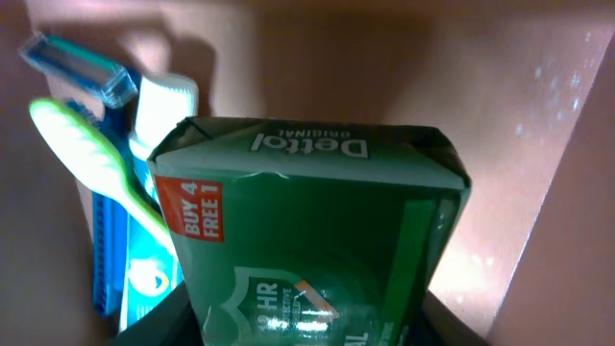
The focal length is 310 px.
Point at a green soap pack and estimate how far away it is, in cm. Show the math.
Location: (312, 207)
Edges: (172, 231), (451, 231)
Span in the image = 451 − 172 = 279 px
True span ≈ 4.7 cm
Depth = focal length × true span ÷ span in the image = 310 × 4.7 ÷ 279 = 5.2 cm
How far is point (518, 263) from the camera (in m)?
0.13
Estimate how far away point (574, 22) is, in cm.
9.7
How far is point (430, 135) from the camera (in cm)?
6.0
